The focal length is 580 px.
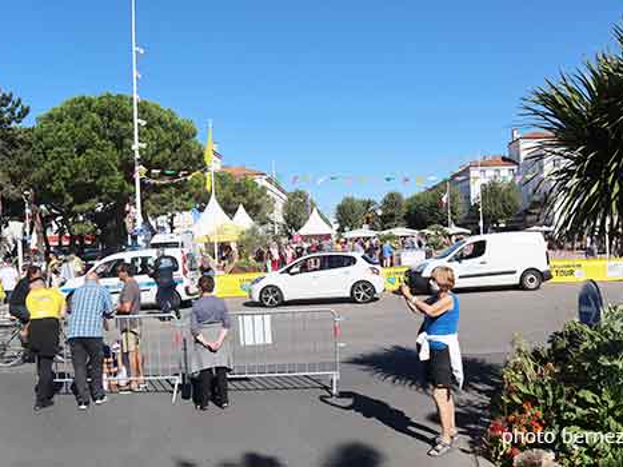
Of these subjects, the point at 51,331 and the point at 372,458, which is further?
the point at 51,331

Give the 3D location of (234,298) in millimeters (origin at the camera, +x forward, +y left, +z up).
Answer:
(19687, 2623, -2191)

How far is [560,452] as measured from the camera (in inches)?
179

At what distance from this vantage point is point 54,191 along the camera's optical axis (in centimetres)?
3636

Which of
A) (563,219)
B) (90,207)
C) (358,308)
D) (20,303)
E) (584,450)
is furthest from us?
(90,207)

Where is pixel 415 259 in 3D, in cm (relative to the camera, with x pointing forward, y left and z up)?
(2549, -452, -113)

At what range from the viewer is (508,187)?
71157mm

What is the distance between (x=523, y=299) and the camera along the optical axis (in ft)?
52.6

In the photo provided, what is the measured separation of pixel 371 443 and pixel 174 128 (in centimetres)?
3852

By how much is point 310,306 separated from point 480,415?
11075 millimetres

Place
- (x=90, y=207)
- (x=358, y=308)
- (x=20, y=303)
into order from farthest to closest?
(x=90, y=207) > (x=358, y=308) > (x=20, y=303)

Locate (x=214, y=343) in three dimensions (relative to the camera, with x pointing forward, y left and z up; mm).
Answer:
(6633, 1113, -1257)

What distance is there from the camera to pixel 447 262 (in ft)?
57.2

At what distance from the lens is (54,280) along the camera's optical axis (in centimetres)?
1735

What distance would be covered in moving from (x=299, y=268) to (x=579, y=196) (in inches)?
471

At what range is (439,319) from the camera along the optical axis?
5208 mm

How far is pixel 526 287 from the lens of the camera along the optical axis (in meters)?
17.9

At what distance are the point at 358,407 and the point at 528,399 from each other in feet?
6.95

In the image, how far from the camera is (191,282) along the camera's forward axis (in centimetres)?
1660

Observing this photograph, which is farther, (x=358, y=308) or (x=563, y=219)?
(x=358, y=308)

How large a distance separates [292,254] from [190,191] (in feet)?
56.1

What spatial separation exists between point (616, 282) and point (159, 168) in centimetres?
2983

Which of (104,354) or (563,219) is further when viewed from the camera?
(104,354)
